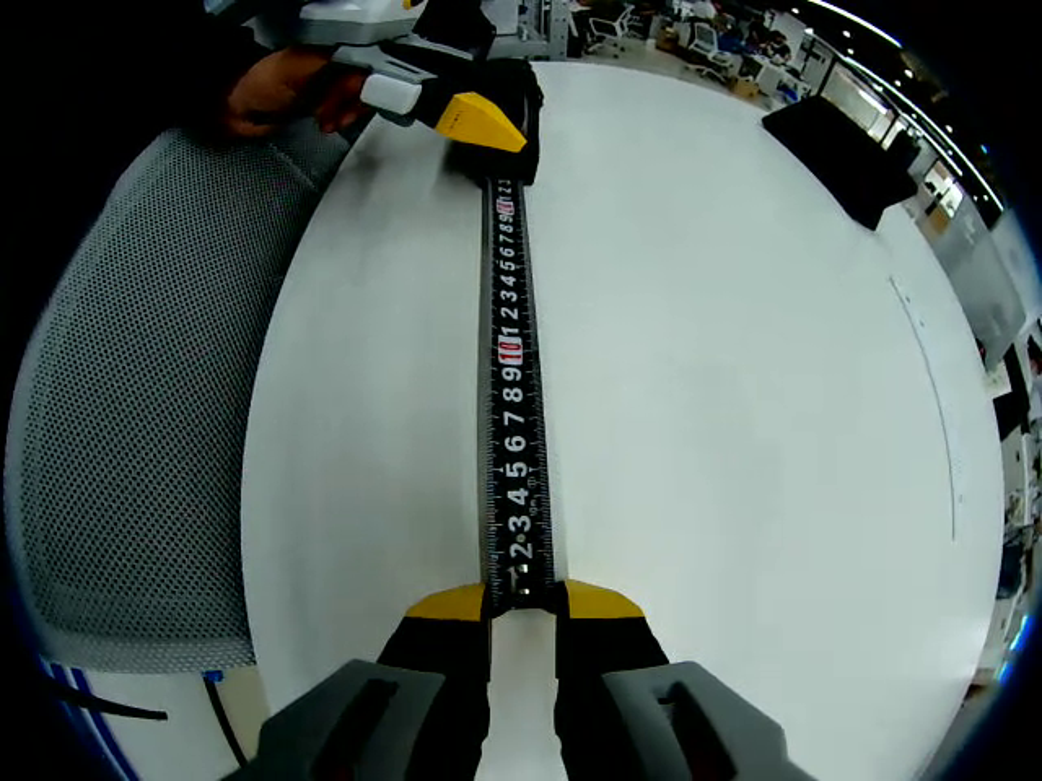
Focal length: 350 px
> Would the black tape measure go between two walls 1 cm apart?
no
